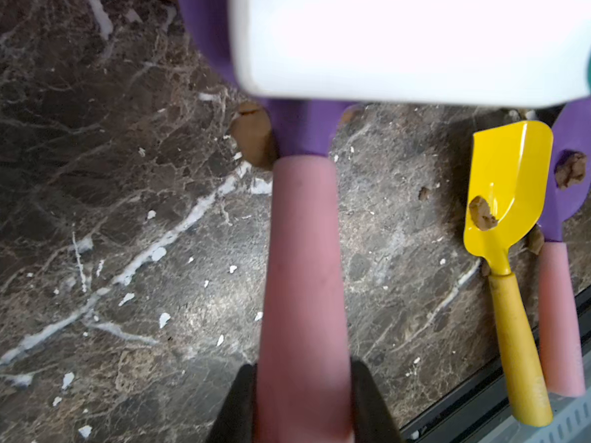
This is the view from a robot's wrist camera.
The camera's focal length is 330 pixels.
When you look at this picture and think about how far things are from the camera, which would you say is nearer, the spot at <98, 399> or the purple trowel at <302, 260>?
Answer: the purple trowel at <302, 260>
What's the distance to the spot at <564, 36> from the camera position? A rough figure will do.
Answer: 7cm
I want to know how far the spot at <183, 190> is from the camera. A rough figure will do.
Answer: 18cm
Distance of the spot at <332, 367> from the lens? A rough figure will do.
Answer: 8cm
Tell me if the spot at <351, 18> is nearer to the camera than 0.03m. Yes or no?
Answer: no
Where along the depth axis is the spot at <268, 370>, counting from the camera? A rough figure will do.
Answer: 8cm
